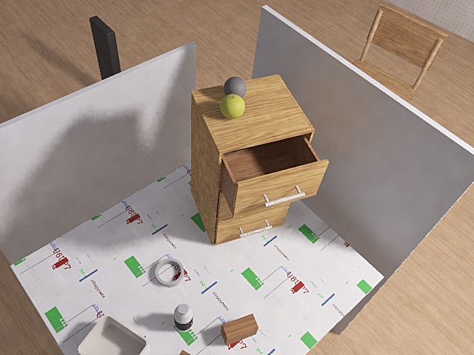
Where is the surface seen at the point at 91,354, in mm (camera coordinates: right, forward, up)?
(-427, 1274, -521)

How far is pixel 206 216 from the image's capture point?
1.498 m

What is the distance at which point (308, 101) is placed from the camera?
1.491 meters

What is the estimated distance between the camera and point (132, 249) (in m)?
1.492

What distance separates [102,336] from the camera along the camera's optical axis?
130.8cm

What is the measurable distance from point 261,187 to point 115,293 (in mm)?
630

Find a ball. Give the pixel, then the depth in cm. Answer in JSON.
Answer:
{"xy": [235, 86], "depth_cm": 120.2}

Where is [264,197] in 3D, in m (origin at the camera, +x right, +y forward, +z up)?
(0.074, 1.159, -0.052)

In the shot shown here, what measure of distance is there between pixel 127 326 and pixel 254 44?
2.825 meters

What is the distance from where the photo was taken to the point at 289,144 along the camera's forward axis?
134.5 cm

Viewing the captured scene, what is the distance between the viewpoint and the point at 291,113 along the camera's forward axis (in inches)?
48.91

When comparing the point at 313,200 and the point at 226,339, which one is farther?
the point at 313,200

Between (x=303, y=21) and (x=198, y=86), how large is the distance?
4.244ft

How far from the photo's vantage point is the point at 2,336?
2.038 m

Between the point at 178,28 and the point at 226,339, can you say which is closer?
the point at 226,339

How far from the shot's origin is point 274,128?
1.201 metres

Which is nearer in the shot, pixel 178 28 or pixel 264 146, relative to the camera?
pixel 264 146

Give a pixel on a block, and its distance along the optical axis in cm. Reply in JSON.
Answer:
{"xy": [239, 329], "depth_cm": 129.2}

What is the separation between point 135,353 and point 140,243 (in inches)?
14.48
